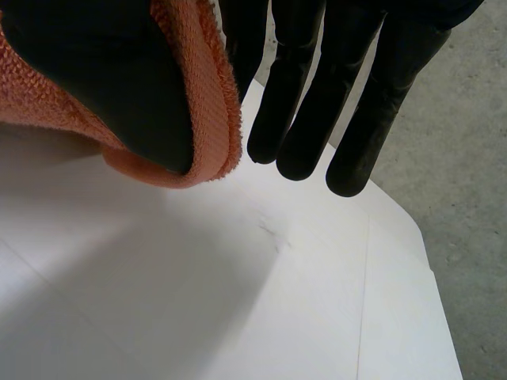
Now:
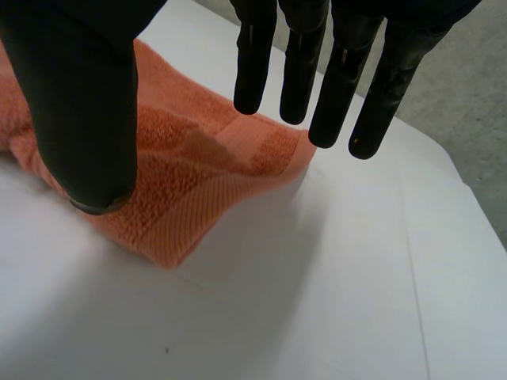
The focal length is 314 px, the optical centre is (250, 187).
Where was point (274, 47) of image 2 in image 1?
hidden
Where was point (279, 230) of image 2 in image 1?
[236, 308]
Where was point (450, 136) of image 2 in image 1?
[425, 215]
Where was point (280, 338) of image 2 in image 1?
out of view
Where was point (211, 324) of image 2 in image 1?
out of view
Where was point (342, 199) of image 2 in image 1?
[306, 277]
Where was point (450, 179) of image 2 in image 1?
[417, 262]
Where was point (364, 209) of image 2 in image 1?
[325, 290]
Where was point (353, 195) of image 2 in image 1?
[318, 274]
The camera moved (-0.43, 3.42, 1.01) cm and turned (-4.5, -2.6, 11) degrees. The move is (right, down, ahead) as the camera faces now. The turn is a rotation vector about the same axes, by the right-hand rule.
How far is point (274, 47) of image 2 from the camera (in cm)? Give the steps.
Match in image 1: hidden, so can't triangulate
Estimated depth ≈ 58.4 cm
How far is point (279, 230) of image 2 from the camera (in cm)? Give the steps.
Match in image 1: (236, 308)
Lens distortion: small
With the camera's turn undone = (236, 308) rotated by (4.5, 2.6, -11) degrees = (271, 280)
Disparity in y = 280 - 230 = 50 px
Pixels from centre = 280 - 187 = 93 px
Depth = (focal length * move down - pixels from centre * move ahead) / disparity = (314 * 3.42 - 93 * 1.01) / 50 = (1073.88 - 93.93) / 50 = 979.95 / 50 = 19.6 cm
